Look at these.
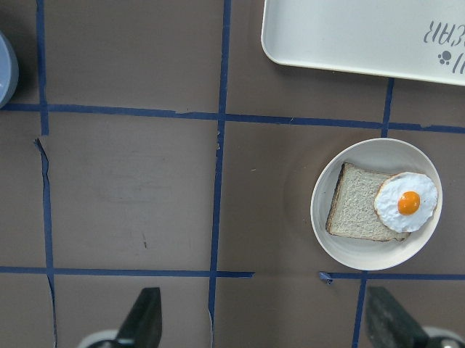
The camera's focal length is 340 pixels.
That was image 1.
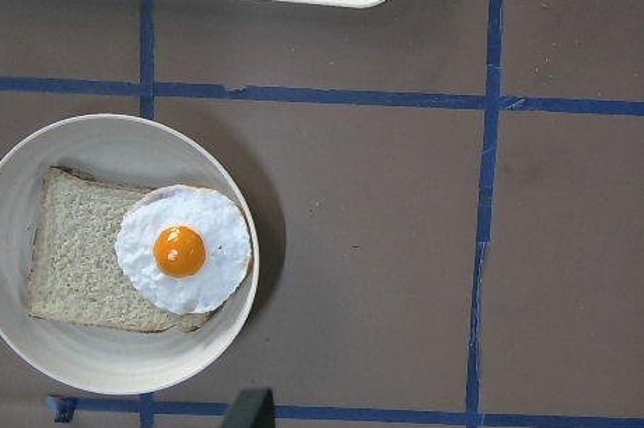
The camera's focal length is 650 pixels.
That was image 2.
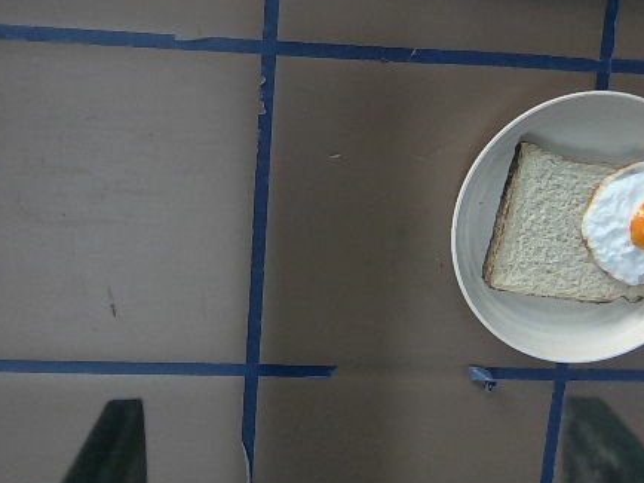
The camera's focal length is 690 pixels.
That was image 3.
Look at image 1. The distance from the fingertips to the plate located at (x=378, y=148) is 39.1 centimetres.
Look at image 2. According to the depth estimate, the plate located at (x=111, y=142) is 45.3 centimetres from the camera.
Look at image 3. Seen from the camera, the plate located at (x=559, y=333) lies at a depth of 51.4 centimetres.
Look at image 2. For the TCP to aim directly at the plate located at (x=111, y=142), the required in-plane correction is 22.8 centimetres left and 4.1 centimetres up.
